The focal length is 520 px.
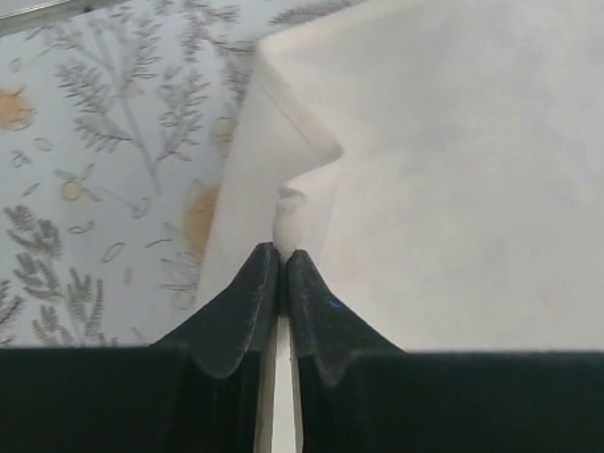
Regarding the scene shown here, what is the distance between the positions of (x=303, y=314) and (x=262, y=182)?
154 mm

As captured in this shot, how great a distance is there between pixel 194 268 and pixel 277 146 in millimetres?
70

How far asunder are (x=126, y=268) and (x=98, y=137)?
0.063 meters

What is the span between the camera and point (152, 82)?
0.243m

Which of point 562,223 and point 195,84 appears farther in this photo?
point 562,223

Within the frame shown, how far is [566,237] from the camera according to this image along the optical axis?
0.873 ft

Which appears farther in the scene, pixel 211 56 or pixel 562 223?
pixel 562 223

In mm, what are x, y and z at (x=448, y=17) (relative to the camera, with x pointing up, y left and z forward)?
(105, -73, 256)

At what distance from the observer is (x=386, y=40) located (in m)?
0.253

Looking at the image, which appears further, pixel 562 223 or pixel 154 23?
pixel 562 223

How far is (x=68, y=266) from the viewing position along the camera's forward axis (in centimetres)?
24.2

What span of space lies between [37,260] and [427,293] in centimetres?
18.8

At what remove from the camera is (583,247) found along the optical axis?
267 millimetres

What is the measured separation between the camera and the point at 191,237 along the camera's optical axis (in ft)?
0.812

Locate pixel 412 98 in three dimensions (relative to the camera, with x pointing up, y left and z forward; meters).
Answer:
(0.063, -0.055, 0.256)

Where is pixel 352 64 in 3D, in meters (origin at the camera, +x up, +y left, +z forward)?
(0.080, -0.025, 0.252)

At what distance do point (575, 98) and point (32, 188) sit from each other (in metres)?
0.272

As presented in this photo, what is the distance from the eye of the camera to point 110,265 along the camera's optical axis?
244 mm

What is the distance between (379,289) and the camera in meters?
0.258

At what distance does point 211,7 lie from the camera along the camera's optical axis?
24.4cm

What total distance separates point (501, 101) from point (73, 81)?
0.688 feet
